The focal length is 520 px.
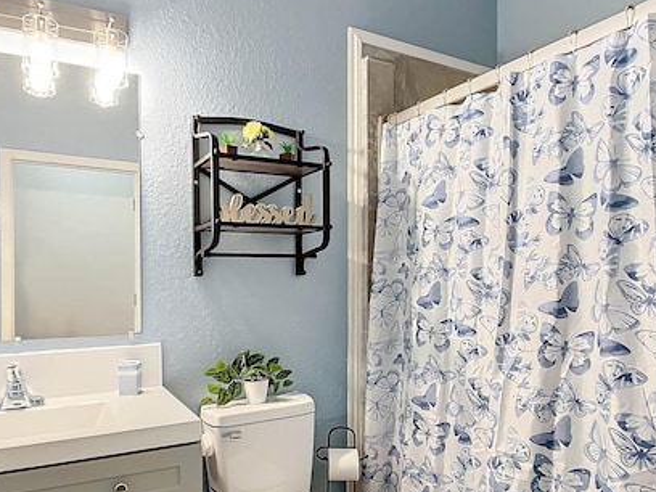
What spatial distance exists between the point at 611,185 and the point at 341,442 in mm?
1441

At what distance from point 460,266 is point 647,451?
0.73m

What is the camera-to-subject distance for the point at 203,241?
1.87 meters

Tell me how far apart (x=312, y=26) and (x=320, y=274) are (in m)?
1.02

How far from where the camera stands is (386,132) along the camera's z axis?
7.25 feet

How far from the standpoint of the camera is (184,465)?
4.42 feet

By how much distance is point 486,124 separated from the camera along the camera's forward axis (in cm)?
174

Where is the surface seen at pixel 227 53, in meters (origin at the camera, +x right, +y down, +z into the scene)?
(-0.39, -0.73, 1.97)

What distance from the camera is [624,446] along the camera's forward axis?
4.25 feet

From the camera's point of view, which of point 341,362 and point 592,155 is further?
point 341,362

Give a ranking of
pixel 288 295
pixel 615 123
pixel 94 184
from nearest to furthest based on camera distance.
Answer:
pixel 615 123 → pixel 94 184 → pixel 288 295

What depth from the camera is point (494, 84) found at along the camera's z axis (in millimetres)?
1740

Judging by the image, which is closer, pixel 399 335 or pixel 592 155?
pixel 592 155

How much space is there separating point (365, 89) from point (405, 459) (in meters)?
1.52

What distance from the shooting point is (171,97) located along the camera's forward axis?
1.85m

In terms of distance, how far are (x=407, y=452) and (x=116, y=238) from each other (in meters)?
1.35

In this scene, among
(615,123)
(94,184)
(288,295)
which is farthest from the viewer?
(288,295)

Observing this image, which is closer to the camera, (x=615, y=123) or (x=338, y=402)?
(x=615, y=123)

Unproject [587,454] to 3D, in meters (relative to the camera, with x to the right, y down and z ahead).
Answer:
(0.67, 0.55, 1.38)

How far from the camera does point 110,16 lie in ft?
5.68

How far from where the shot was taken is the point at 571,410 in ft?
4.67

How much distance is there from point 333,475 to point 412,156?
1.27 m

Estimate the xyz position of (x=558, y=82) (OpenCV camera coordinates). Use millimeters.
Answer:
(626, -443, 1487)
